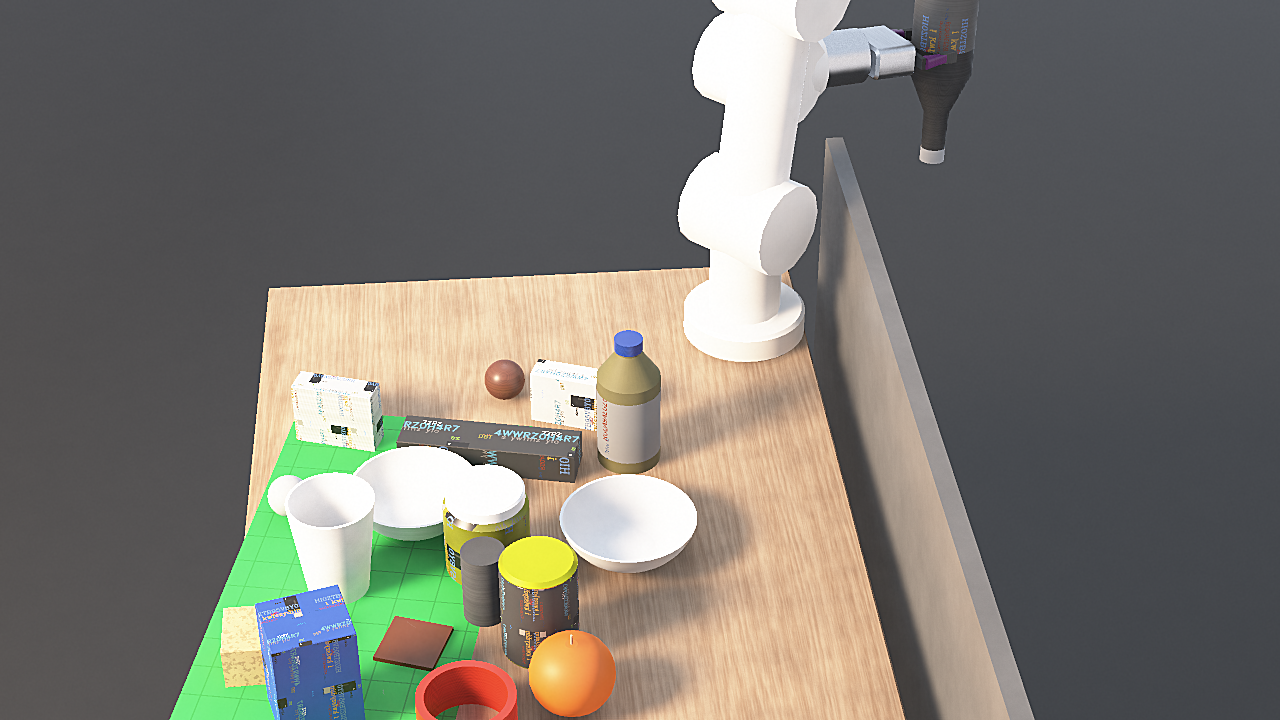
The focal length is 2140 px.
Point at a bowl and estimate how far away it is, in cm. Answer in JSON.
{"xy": [628, 522], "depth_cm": 219.4}
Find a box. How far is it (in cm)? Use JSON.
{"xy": [564, 394], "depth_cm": 230.9}
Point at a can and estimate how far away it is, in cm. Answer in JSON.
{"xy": [536, 594], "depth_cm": 196.3}
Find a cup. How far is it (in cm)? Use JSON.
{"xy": [333, 531], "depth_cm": 202.7}
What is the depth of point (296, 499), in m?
2.078
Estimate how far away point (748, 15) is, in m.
2.257
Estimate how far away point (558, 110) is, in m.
4.462
